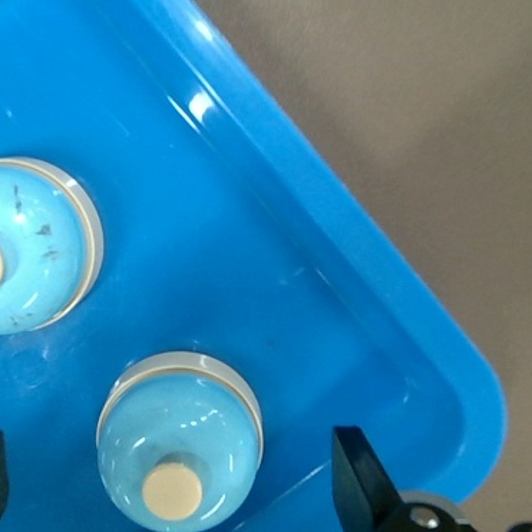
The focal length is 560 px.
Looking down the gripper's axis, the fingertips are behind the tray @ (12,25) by 0.051 m.
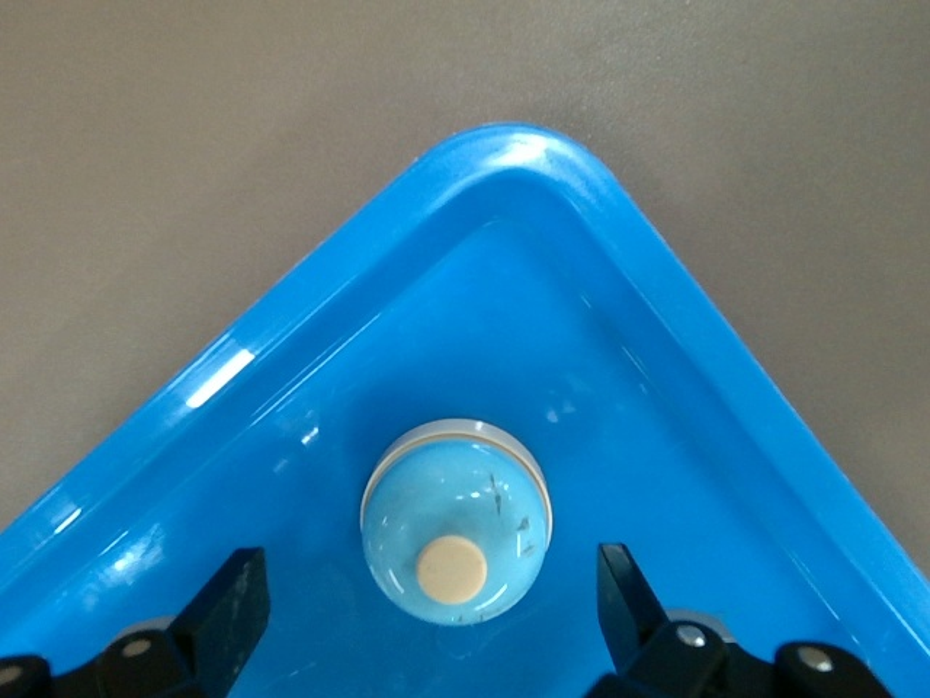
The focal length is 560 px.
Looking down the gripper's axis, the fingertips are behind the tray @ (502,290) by 0.032 m.
